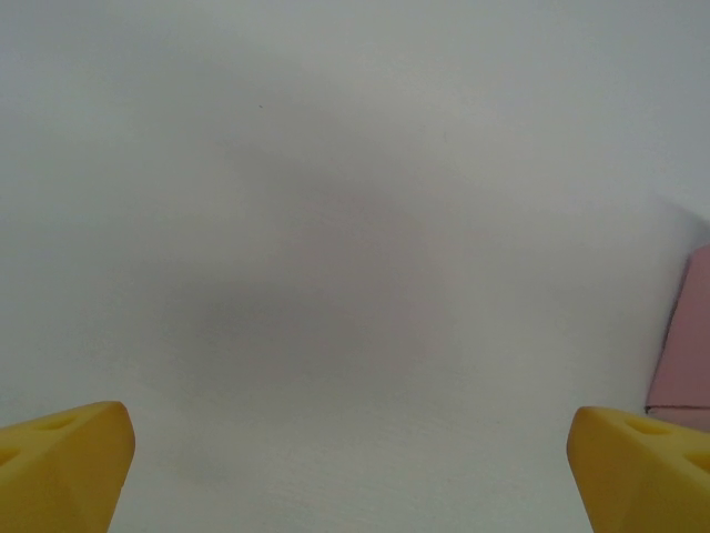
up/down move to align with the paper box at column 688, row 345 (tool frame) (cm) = down: 5.5
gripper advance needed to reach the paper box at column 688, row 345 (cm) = 10.5
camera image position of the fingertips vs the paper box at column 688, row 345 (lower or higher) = lower
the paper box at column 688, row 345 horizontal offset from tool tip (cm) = right: 16.0
